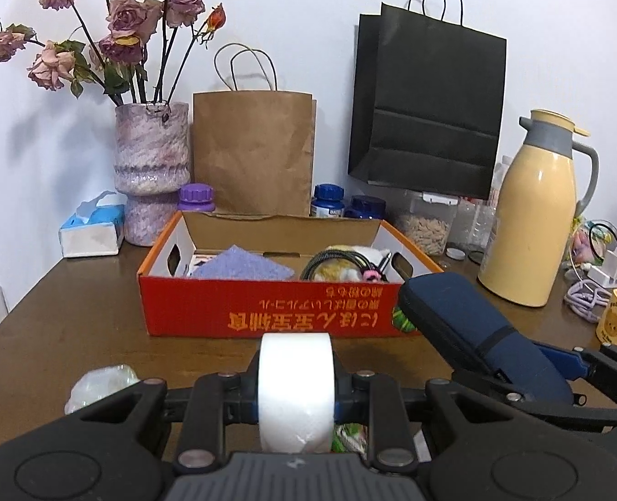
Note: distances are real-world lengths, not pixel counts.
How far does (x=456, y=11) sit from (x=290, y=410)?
0.787 metres

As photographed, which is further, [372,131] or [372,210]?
[372,210]

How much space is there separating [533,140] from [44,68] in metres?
0.713

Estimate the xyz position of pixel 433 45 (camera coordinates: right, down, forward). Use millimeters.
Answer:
(216, -358, 484)

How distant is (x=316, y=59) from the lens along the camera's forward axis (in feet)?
1.850

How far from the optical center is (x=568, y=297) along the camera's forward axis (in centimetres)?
49.3

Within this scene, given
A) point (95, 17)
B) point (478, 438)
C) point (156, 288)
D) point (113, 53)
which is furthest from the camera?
point (95, 17)

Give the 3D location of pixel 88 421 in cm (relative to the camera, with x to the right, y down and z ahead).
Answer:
(-5.1, 3.9, 6.0)

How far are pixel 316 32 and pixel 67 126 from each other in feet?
1.697

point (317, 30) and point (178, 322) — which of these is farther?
point (317, 30)

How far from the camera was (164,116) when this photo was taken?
0.451 metres

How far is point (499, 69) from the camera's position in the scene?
48.8 cm

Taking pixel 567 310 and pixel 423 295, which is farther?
pixel 567 310

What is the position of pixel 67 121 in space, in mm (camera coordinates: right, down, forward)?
(-477, -270, 521)

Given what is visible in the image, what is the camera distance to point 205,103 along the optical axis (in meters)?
0.518

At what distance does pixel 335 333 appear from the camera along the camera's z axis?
34.9 centimetres

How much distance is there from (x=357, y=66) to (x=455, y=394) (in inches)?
24.18

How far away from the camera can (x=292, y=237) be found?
538 millimetres

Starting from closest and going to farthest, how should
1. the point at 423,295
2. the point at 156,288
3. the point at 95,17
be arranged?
the point at 423,295 < the point at 156,288 < the point at 95,17

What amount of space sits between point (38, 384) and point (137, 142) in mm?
370

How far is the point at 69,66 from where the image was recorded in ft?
1.096

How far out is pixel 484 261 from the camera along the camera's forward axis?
0.529 metres

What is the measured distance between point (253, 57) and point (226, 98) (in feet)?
0.372
